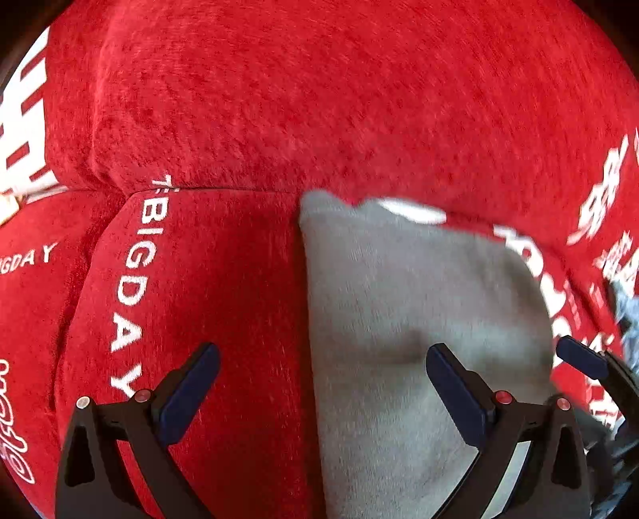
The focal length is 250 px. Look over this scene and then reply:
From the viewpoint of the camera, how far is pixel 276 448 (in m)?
0.123

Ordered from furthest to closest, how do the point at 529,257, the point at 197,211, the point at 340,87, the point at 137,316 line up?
the point at 529,257 → the point at 197,211 → the point at 137,316 → the point at 340,87

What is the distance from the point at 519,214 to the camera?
0.698ft

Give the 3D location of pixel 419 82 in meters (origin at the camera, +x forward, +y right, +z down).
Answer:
(0.113, 0.062, -0.120)

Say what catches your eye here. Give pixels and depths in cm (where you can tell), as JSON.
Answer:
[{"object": "red sofa cover", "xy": [320, 99], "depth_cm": 13.0}, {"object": "blue-grey cloth", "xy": [626, 311]}, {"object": "small grey garment", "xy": [419, 319], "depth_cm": 13.9}]

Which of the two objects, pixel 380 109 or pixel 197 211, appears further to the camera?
pixel 197 211

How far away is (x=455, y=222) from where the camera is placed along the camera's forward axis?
0.245 metres

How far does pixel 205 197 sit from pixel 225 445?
0.671 feet

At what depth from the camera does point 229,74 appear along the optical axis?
0.362 ft

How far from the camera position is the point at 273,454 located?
120mm

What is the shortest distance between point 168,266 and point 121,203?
0.145 meters

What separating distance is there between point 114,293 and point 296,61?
0.225 metres

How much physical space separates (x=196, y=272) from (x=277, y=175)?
4.05 inches

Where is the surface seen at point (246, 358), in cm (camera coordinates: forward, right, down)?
(15.3, -5.0, 5.7)

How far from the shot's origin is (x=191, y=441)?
4.60 inches

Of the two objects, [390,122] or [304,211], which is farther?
[304,211]

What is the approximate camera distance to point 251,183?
20.3cm

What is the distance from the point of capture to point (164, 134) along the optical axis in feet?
0.471
